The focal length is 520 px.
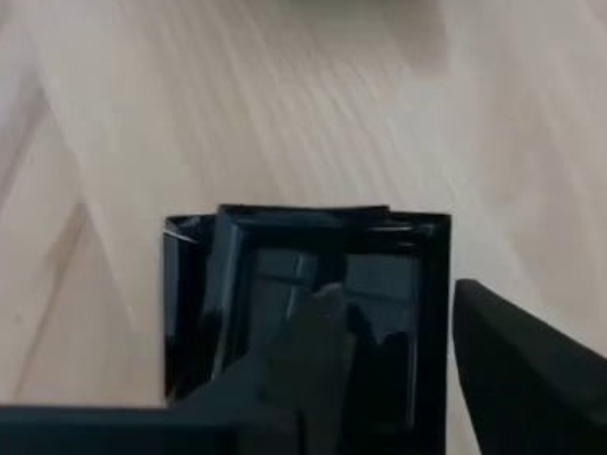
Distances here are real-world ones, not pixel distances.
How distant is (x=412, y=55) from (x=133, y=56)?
0.095 metres

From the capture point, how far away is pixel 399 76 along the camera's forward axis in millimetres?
178

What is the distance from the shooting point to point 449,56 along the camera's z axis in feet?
0.593

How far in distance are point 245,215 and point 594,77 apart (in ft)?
0.467

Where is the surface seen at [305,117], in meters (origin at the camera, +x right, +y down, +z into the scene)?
(0.001, -0.036, 0.173)

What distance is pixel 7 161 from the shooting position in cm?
32.0

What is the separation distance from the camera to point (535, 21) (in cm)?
18.6

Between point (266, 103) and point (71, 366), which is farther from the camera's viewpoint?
point (71, 366)

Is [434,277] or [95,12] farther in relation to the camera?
[95,12]

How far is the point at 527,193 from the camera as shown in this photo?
169 mm

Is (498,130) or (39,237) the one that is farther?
(39,237)

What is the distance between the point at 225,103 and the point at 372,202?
0.192 feet

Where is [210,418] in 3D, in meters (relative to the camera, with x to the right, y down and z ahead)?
(-0.006, 0.013, 0.037)

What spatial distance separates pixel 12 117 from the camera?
1.075 feet

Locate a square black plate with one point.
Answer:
(303, 290)

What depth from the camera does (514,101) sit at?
0.580 feet

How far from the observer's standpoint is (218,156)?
169 mm

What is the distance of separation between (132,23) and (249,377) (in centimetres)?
15.3
